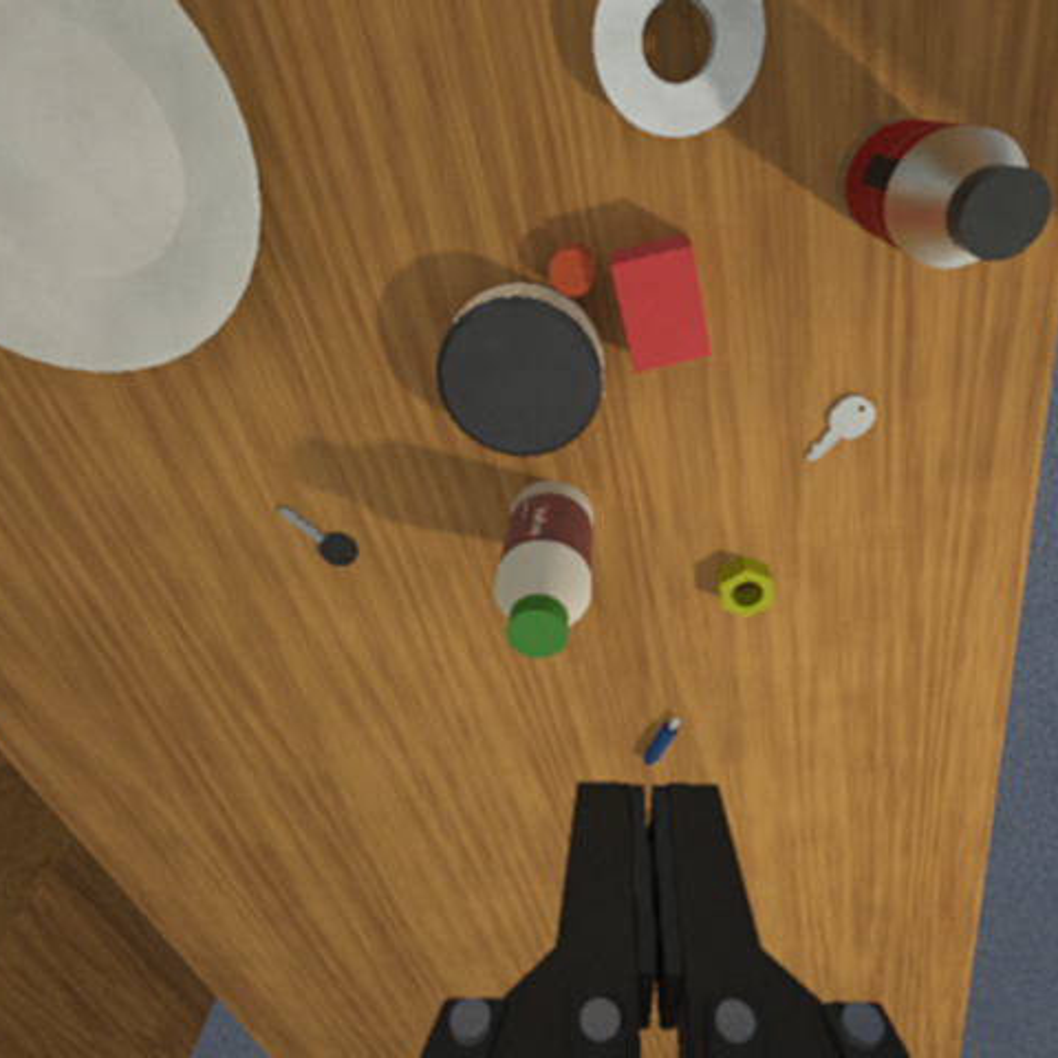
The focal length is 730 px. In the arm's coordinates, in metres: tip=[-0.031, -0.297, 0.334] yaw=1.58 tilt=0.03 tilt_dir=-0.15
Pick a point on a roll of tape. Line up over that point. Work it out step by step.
Roll of tape: pixel (693, 98)
Where the gripper would land: (619, 315)
Error right in the image ≈ 0.029 m
Error up in the image ≈ 0.100 m
Image right, in the arm's axes = (cos(yaw), sin(yaw)) = (cos(1.58), sin(1.58)) = (-0.009, 1.000)
Image up, in the arm's axes = (-sin(yaw), cos(yaw)) = (-1.000, -0.009)
Move = error right · image right + error up · image up = 0.029 · (-0.009, 1.000) + 0.100 · (-1.000, -0.009) = (-0.100, 0.028) m
New position = tip + move = (-0.031, -0.297) + (-0.100, 0.028) = (-0.131, -0.269) m
Length of the move = √((-0.100)² + 0.028²) = 0.104 m
Lined up to begin with (within 0.02 m)? 0.104 ≥ 0.02, so no
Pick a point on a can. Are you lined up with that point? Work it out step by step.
Can: pixel (521, 371)
Where the gripper would land: (619, 315)
Error right in the image ≈ -0.049 m
Error up in the image ≈ -0.020 m
Image right, in the arm's axes = (cos(yaw), sin(yaw)) = (cos(1.58), sin(1.58)) = (-0.009, 1.000)
Image up, in the arm's axes = (-sin(yaw), cos(yaw)) = (-1.000, -0.009)
Move = error right · image right + error up · image up = -0.049 · (-0.009, 1.000) + (-0.020) · (-1.000, -0.009) = (0.020, -0.049) m
New position = tip + move = (-0.031, -0.297) + (0.020, -0.049) = (-0.011, -0.346) m
Length of the move = √(0.020² + (-0.049)²) = 0.053 m
Lined up (within 0.02 m)? 0.053 ≥ 0.02, so no
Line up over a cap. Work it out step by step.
Cap: pixel (571, 270)
Where the gripper would land: (619, 315)
Error right in the image ≈ -0.025 m
Error up in the image ≈ 0.026 m
Image right, in the arm's axes = (cos(yaw), sin(yaw)) = (cos(1.58), sin(1.58)) = (-0.009, 1.000)
Image up, in the arm's axes = (-sin(yaw), cos(yaw)) = (-1.000, -0.009)
Move = error right · image right + error up · image up = -0.025 · (-0.009, 1.000) + 0.026 · (-1.000, -0.009) = (-0.026, -0.025) m
New position = tip + move = (-0.031, -0.297) + (-0.026, -0.025) = (-0.057, -0.322) m
Length of the move = √((-0.026)² + (-0.025)²) = 0.036 m
Lined up to begin with (within 0.02 m)? 0.036 ≥ 0.02, so no
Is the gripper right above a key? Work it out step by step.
Key: pixel (845, 424)
Where the gripper would land: (619, 315)
Error right in the image ≈ 0.129 m
Error up in the image ≈ -0.057 m
Image right, in the arm's axes = (cos(yaw), sin(yaw)) = (cos(1.58), sin(1.58)) = (-0.009, 1.000)
Image up, in the arm's axes = (-sin(yaw), cos(yaw)) = (-1.000, -0.009)
Move = error right · image right + error up · image up = 0.129 · (-0.009, 1.000) + (-0.057) · (-1.000, -0.009) = (0.056, 0.130) m
New position = tip + move = (-0.031, -0.297) + (0.056, 0.130) = (0.025, -0.167) m
Length of the move = √(0.056² + 0.130²) = 0.142 m
Lined up (within 0.02 m)? 0.142 ≥ 0.02, so no
